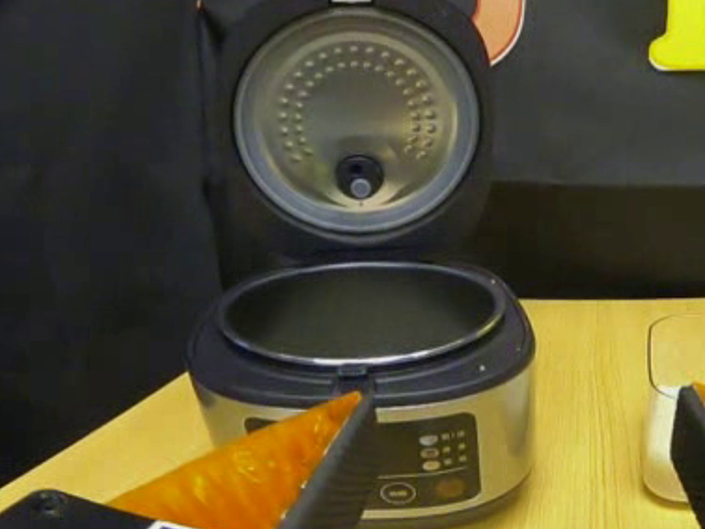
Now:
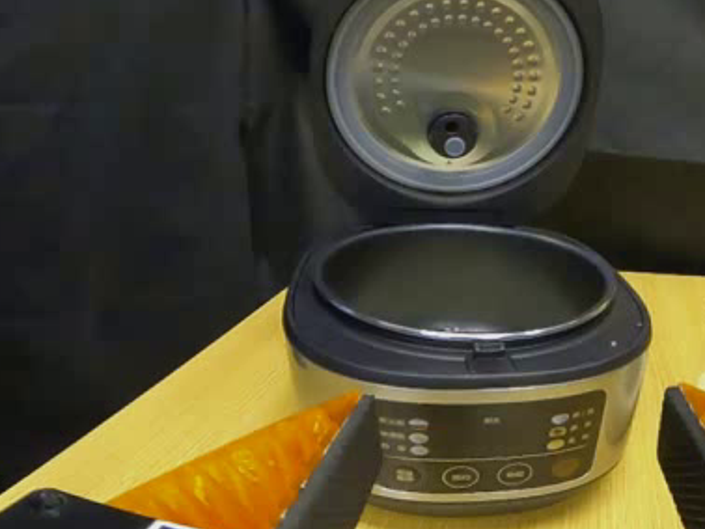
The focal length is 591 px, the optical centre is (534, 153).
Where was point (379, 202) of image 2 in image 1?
[302, 245]
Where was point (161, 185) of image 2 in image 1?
[133, 239]
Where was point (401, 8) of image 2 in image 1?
[297, 59]
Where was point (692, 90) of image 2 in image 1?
[629, 114]
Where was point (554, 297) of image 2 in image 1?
[451, 323]
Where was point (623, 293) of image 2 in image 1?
[513, 317]
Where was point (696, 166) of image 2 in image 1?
[641, 189]
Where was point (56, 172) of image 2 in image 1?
[33, 230]
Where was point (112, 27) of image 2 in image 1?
[75, 90]
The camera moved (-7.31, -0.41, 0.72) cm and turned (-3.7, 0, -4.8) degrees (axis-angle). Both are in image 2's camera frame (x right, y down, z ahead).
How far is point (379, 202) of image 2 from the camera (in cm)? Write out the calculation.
Match in image 1: (302, 245)
Lens distortion: too large to triangulate
Estimated depth ≈ 42.3 cm
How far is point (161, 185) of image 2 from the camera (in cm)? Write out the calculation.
Match in image 1: (133, 239)
Lens distortion: too large to triangulate
Estimated depth ≈ 75.2 cm
